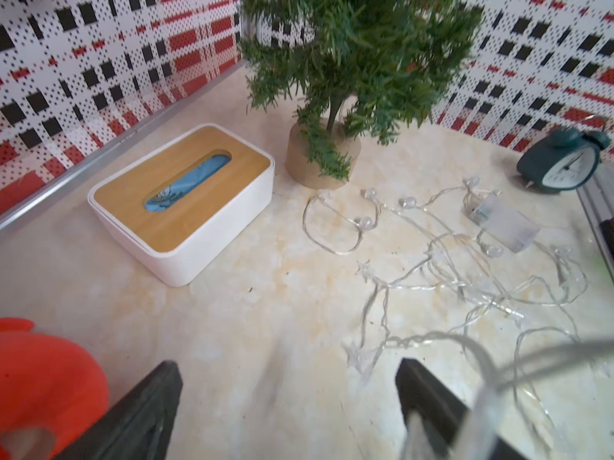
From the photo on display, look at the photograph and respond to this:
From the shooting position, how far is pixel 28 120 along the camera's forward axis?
0.303 meters

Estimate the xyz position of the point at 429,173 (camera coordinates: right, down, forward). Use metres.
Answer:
(0.206, -0.090, 0.457)

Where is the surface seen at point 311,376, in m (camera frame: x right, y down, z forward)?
(0.004, 0.129, 0.245)

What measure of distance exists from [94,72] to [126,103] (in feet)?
0.224

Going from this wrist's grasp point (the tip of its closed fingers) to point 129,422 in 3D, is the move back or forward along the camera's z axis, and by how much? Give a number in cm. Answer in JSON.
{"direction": "back", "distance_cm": 3.3}

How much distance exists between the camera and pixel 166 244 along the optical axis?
0.230 m

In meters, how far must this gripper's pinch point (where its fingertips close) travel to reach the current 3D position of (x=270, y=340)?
0.172

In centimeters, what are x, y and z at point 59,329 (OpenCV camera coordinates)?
(-23.2, 8.7, 22.5)

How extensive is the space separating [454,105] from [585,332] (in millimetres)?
466

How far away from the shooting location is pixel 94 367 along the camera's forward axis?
0.623 ft

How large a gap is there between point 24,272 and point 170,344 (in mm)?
175

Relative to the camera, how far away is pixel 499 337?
11.95 inches

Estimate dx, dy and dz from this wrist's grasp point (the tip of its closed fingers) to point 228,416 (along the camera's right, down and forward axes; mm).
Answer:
(-59, 98, 119)

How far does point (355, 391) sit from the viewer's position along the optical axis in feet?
0.801

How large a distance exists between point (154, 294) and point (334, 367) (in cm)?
19.5

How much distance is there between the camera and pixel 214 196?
0.894ft

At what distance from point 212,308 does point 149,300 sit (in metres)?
0.065

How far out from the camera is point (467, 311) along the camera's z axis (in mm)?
315

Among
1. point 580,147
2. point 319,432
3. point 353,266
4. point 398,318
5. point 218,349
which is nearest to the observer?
point 319,432

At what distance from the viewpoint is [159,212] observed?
0.249 meters

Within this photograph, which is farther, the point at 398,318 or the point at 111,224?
the point at 398,318

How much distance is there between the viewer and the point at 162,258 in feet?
0.733

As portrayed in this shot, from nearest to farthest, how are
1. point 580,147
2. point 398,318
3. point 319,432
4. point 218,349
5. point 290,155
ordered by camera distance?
point 319,432
point 218,349
point 398,318
point 290,155
point 580,147

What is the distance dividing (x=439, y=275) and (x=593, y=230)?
0.996 feet

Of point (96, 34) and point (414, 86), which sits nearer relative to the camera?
point (414, 86)

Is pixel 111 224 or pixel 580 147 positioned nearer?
pixel 111 224

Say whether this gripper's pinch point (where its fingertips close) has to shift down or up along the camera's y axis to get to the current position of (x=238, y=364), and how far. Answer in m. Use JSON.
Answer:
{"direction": "down", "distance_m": 0.068}
